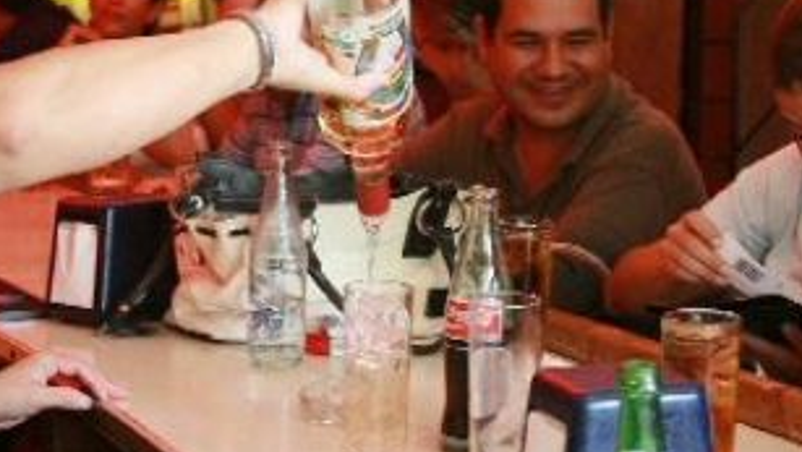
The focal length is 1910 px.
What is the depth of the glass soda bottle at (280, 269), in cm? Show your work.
Edges: (277, 142), (275, 368)
Actual span ≈ 32.7 cm
Span in pixels = sqrt((277 - 275)^2 + (368 - 142)^2) = 226 px
Distance from the camera = focal length * actual span / span in pixels = 1910 * 32.7 / 226 = 276.4 cm
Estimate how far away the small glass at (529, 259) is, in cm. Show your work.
Edges: (522, 217), (530, 295)
Actual span ≈ 10.8 cm
Span in pixels = sqrt((530 - 522)^2 + (295 - 217)^2) = 78 px
Distance from the camera = focal length * actual span / span in pixels = 1910 * 10.8 / 78 = 264.5 cm
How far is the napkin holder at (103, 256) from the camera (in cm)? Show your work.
Edges: (109, 199), (109, 330)
Actual span ≈ 20.7 cm
Span in pixels = 330 - 199 = 131 px
Distance from the camera = focal length * actual span / span in pixels = 1910 * 20.7 / 131 = 301.8 cm
